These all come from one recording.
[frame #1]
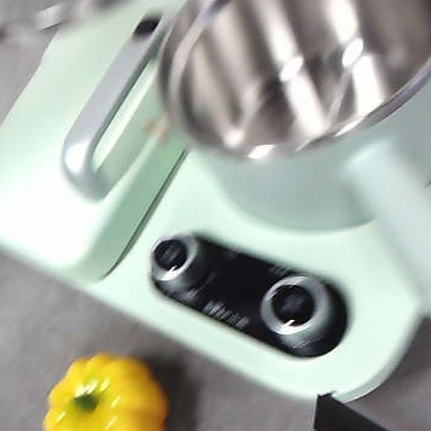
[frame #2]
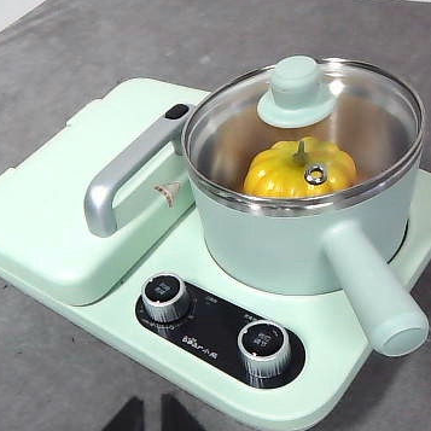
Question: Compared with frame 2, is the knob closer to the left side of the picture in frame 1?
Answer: No.

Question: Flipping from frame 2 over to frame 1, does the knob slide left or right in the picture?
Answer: Right.

